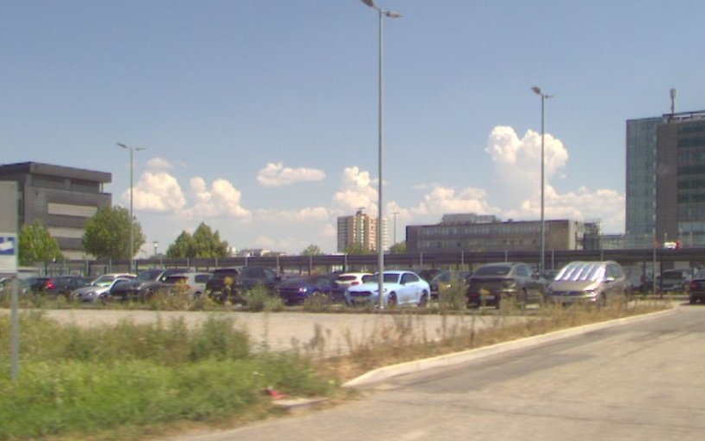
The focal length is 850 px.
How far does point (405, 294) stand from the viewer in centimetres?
3159

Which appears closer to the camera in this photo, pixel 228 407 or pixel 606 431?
pixel 606 431

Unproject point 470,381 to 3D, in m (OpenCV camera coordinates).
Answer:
(1.55, 2.05, 10.99)

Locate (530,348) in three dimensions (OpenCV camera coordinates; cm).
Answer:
(339, 234, 1595)

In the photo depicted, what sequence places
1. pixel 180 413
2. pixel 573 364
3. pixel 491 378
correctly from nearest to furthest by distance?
pixel 180 413, pixel 491 378, pixel 573 364

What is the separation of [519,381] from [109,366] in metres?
5.19

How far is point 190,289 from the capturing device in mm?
35434

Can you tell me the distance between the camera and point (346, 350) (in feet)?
49.2

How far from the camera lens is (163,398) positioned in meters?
8.60

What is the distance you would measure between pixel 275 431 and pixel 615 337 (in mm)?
11781

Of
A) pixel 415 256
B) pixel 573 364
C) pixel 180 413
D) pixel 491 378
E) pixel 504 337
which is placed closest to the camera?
pixel 180 413

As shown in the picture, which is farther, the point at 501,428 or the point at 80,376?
the point at 80,376

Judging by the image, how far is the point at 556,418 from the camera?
8.43 meters

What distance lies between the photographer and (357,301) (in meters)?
30.4

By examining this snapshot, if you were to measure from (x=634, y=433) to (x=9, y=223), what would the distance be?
680cm

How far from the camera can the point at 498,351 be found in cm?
1490

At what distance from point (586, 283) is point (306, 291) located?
1120cm

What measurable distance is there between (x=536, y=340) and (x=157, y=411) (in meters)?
9.98

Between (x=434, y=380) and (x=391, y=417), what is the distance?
2850 millimetres

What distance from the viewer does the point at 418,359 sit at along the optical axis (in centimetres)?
1280

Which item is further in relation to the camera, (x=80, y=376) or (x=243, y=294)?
(x=243, y=294)

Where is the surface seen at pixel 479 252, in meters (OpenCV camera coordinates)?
(6.83, 1.70, 45.67)

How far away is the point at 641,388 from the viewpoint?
10.0m
